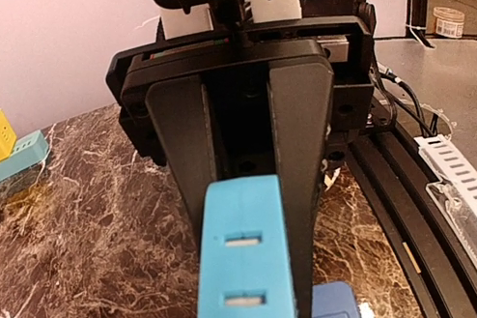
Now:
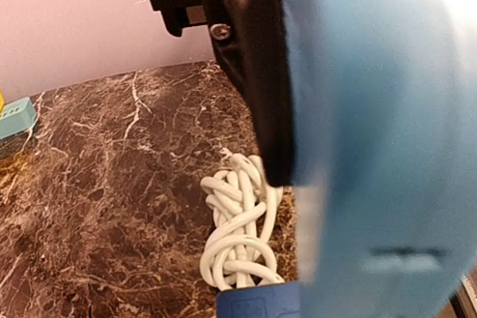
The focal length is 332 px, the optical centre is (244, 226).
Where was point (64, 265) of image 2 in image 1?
[77, 290]
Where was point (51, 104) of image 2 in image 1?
[62, 135]
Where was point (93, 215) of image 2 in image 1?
[103, 240]
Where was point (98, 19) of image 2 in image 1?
[100, 48]
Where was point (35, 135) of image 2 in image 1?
[48, 167]
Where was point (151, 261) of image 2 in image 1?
[159, 281]
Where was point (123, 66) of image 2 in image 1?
hidden
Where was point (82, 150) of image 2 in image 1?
[92, 177]
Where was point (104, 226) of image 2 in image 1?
[114, 250]
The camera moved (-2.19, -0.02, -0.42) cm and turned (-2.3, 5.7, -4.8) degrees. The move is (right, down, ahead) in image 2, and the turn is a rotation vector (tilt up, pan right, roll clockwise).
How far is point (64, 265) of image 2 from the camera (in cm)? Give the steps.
Same point in image 1: (77, 290)
Lens distortion: too large to triangulate
Depth by eye ≈ 24.7 cm
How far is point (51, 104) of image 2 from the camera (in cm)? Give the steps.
Same point in image 1: (62, 135)
Lens distortion: too large to triangulate
Depth by eye ≈ 43.2 cm
